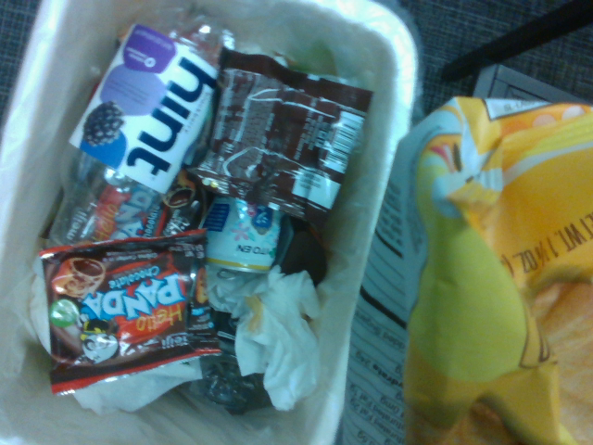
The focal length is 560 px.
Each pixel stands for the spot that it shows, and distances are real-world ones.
line length the spot at column 231, row 251 to the spot at column 574, row 79 - 22.9 inches
dist the spot at column 131, row 262 to the spot at column 82, row 281 - 1.2 inches
the dark brown candy wrapper located at column 279, row 130 depth - 14.2 inches
red snack wrapper (x, y) - column 131, row 300
bin pixel - column 394, row 111
